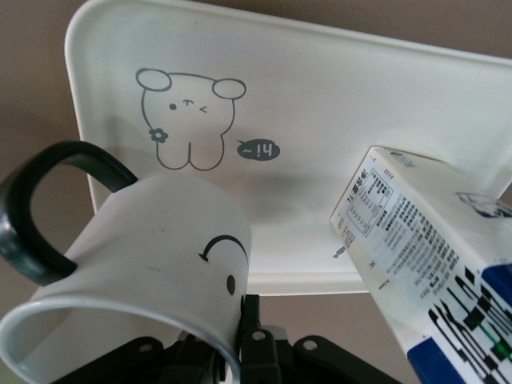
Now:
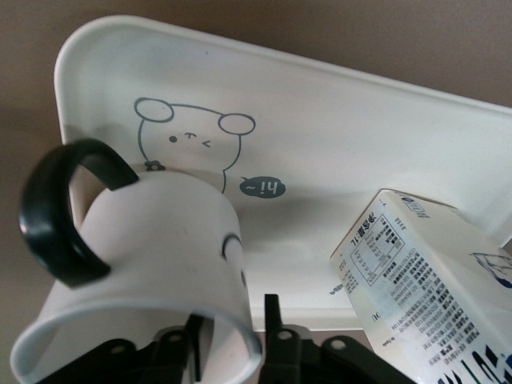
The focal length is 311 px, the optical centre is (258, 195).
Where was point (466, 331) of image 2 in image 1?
[449, 259]
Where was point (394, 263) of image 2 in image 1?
[385, 211]
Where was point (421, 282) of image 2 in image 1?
[409, 224]
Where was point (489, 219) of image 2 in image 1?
[481, 173]
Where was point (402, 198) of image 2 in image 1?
[390, 153]
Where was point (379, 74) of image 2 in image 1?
[356, 32]
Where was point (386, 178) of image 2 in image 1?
[375, 135]
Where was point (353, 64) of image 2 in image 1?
[330, 24]
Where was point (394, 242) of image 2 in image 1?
[383, 191]
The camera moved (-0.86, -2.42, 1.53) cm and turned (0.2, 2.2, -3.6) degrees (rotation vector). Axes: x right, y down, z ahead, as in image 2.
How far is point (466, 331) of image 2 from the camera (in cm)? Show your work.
Match in image 1: (449, 259)
Lens distortion: small
With the camera's turn undone = (449, 259) rotated by (-0.2, -2.2, 3.6) degrees = (429, 270)
Shift in y = 270 - 331 = -61 px
Pixels from centre = 270 - 195 = 75 px
Depth = (focal length · move down - pixels from centre · move ahead) / shift = (311 · (-2.42) - 75 · 1.53) / (-61) = (-752.62 - 114.75) / (-61) = -867.37 / (-61) = 14.2 cm
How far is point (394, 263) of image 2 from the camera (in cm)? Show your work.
Match in image 1: (385, 211)
Lens distortion: small
With the camera's turn undone = (385, 211) rotated by (-0.2, -2.2, 3.6) degrees = (370, 219)
Shift in y = 219 - 263 = -44 px
Pixels from centre = 219 - 195 = 24 px
Depth = (focal length · move down - pixels from centre · move ahead) / shift = (311 · (-2.42) - 24 · 1.53) / (-44) = (-752.62 - 36.72) / (-44) = -789.34 / (-44) = 17.9 cm
